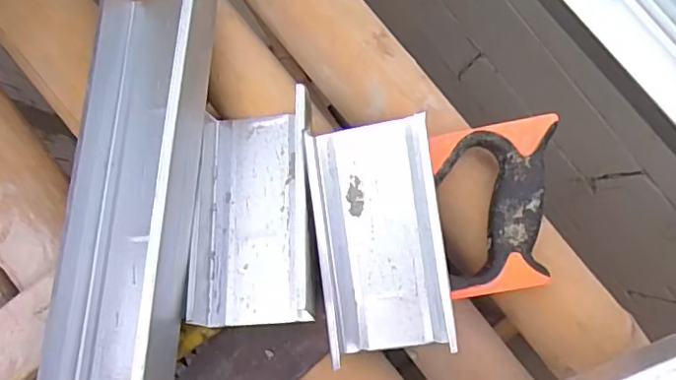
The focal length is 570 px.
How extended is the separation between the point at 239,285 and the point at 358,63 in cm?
17.8

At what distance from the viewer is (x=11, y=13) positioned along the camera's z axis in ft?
1.370

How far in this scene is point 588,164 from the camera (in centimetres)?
99.9

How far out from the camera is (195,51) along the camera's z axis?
0.372 metres

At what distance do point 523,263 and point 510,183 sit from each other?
0.054 meters

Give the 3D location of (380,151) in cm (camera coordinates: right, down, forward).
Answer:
(2.9, -2.7, 38.7)

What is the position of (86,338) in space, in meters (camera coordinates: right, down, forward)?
(-0.162, 0.095, 0.365)

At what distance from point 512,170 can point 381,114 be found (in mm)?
100

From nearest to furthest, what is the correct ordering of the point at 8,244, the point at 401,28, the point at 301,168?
1. the point at 301,168
2. the point at 8,244
3. the point at 401,28

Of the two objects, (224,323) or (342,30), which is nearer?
(224,323)

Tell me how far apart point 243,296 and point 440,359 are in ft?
0.507

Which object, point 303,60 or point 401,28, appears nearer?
point 303,60

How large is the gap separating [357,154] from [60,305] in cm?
21.2

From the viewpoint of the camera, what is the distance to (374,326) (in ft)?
1.241

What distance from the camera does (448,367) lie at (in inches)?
16.42

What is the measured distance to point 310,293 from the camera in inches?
13.49

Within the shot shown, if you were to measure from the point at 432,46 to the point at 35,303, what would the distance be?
1.025 metres

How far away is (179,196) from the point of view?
353 mm

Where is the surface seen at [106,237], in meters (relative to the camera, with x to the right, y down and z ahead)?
(-0.156, 0.032, 0.383)

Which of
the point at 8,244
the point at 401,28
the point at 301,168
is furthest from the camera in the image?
the point at 401,28

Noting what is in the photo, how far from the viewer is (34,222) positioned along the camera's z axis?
399 millimetres

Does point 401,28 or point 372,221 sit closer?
point 372,221

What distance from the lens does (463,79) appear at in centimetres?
123.5
